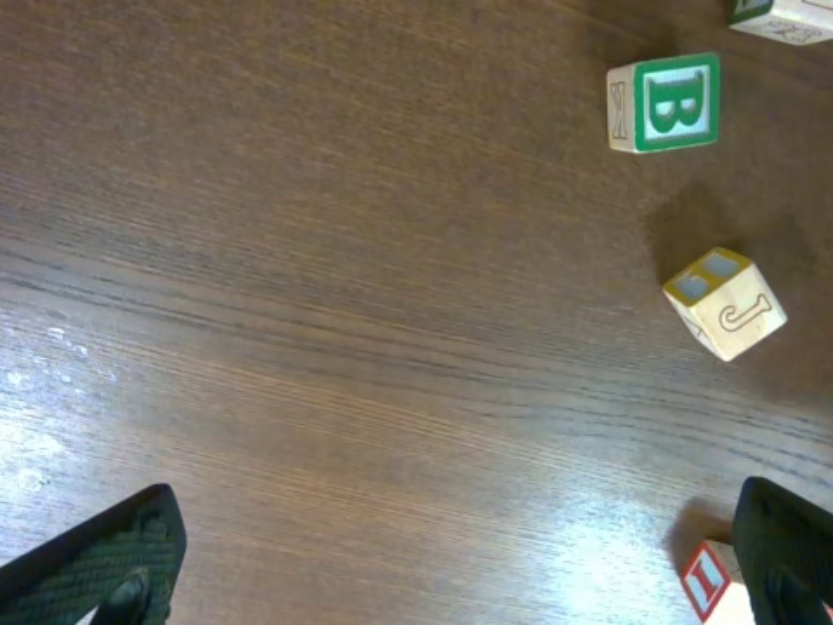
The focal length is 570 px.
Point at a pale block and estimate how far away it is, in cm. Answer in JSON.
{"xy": [722, 297], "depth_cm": 21.7}
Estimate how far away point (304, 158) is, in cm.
22.4
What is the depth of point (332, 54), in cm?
21.2
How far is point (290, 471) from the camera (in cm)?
26.8
